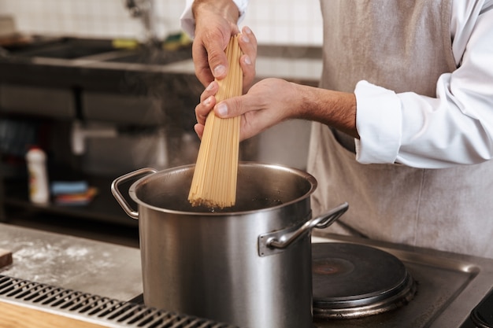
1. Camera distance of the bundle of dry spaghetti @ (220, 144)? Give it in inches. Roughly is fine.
63 in
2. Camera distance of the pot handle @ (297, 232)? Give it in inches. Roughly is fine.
56 in
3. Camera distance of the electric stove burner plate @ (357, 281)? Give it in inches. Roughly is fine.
66 in
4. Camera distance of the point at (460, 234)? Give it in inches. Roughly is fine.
79 in
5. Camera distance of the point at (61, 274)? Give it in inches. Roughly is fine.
70 in
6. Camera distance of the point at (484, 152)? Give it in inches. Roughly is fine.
70 in
